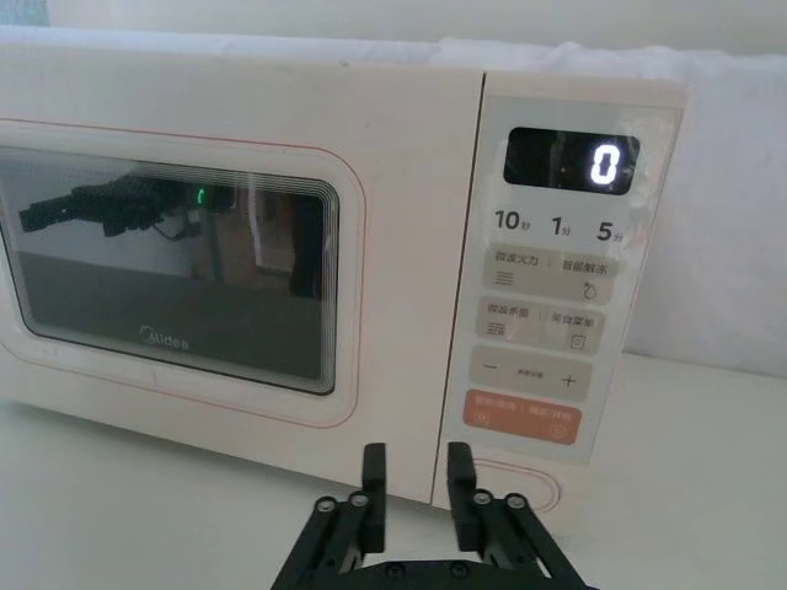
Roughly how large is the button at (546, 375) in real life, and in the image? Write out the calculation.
Physical size ≈ 5.9 cm
Opposite edges: (470, 363), (590, 383)
Apparent size = √((590 - 470)² + (383 - 363)²) = 122 px
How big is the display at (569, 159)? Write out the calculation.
Physical size ≈ 5.3 cm
Opposite edges: (507, 153), (635, 166)
Apparent size = √((635 - 507)² + (166 - 153)²) = 129 px
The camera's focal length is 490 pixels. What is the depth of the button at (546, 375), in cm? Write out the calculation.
Distance = focal length × physical size / apparent size = 490 × 5.9 / 122 = 23.7 cm
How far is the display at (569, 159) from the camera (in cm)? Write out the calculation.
Distance = focal length × physical size / apparent size = 490 × 5.3 / 129 = 20.1 cm
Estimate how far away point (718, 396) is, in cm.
45.0
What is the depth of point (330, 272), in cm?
25.4
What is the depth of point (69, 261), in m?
0.29
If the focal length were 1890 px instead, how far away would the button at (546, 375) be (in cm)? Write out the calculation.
Distance = focal length × physical size / apparent size = 1890 × 5.9 / 122 = 91.4 cm
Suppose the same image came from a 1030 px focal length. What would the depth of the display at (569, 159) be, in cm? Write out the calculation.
Distance = focal length × physical size / apparent size = 1030 × 5.3 / 129 = 42.3 cm
